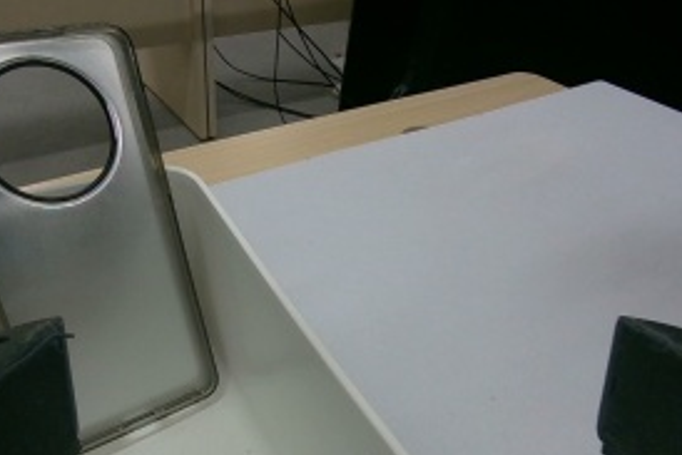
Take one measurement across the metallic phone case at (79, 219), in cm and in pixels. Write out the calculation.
True span ≈ 16.5 cm
Edges: (8, 32), (155, 418)
Span in the image = √((155 - 8)² + (418 - 32)²) = 413 px
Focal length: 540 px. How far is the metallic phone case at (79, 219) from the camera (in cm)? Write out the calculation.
Distance from the camera = focal length × true span / span in the image = 540 × 16.5 / 413 = 21.6 cm
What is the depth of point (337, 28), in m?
1.906
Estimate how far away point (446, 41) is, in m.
1.403
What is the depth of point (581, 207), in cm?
40.7
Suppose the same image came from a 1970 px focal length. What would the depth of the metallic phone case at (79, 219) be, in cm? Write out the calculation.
Distance from the camera = focal length × true span / span in the image = 1970 × 16.5 / 413 = 78.7 cm
